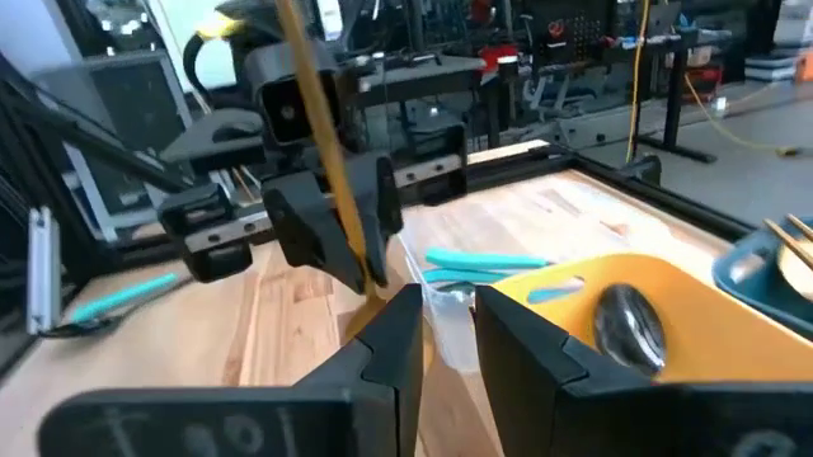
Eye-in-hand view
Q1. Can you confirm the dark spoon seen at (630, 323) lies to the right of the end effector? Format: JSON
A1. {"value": true}

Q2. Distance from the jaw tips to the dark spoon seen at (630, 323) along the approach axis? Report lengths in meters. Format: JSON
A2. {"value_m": 0.137}

